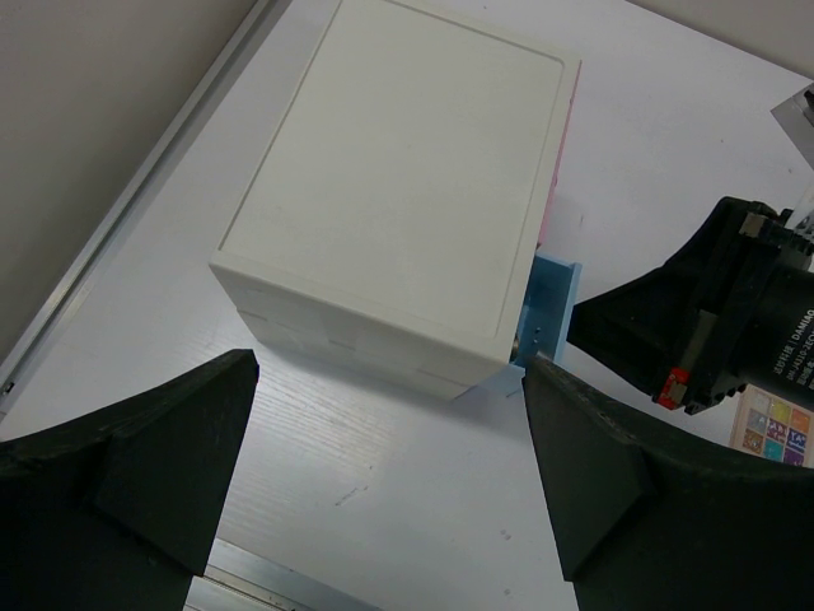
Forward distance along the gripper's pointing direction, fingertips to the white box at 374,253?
11.7 cm
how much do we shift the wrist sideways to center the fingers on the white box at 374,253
1.3 cm left
